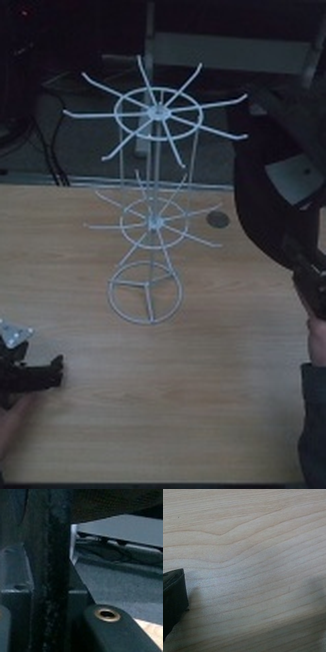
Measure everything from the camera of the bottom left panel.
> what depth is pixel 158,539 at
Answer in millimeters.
About 1798 mm
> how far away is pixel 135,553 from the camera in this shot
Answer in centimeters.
About 227.8 cm
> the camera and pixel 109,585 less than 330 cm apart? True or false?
True
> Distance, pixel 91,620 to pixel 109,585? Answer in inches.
About 69.4 in
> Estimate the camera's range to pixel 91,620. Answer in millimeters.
About 76 mm
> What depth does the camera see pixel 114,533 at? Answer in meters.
About 1.845 m
